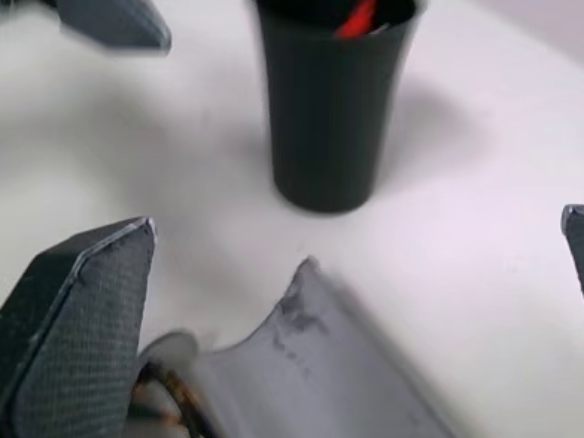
From where the picture was taken, the point at (76, 29) is about 20.2 cm away.
Looking through the camera, the point at (136, 280) is about 9.3 cm away.
Comparing the point at (106, 425) with the point at (259, 416), the nearer to the camera is the point at (106, 425).
From the lens, the point at (224, 434) is about 23.9 cm away.
The point at (309, 306) has a depth from the camera of 28.4 cm.
